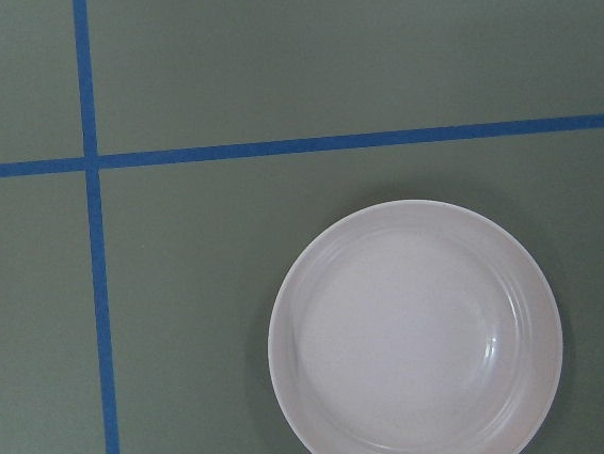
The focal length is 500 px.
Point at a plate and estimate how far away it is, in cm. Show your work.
Pixel: (416, 333)
Edges: (270, 326), (560, 326)
Apparent size = 560 − 270 = 290 px
True size ≈ 19.8 cm
Depth = focal length × true size / apparent size = 500 × 19.8 / 290 = 34.1 cm
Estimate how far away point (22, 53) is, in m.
0.373
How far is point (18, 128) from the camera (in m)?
0.372
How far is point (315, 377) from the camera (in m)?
0.359
